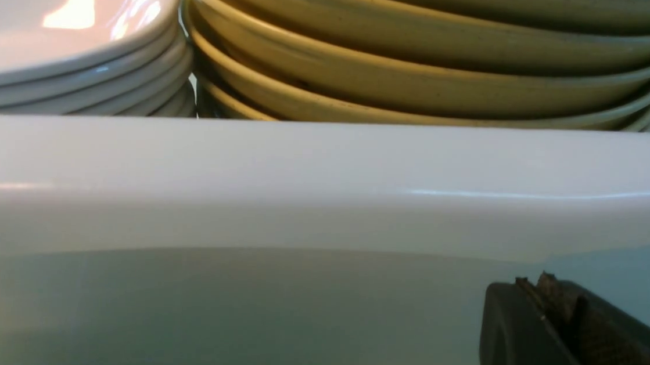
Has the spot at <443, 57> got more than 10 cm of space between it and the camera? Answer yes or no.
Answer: Yes.
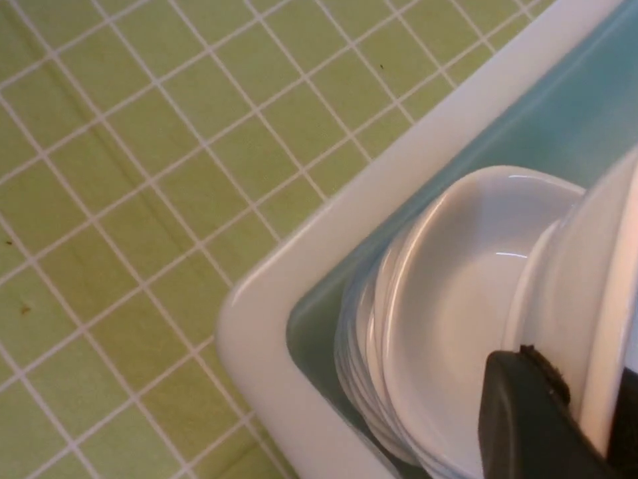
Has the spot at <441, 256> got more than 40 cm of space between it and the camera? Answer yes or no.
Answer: No.
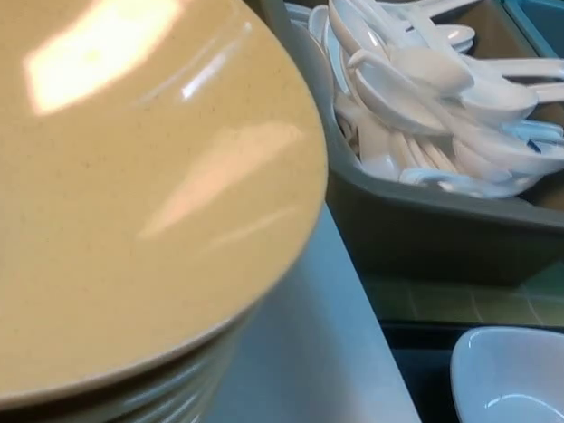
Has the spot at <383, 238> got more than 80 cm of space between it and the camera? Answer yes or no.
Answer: No.
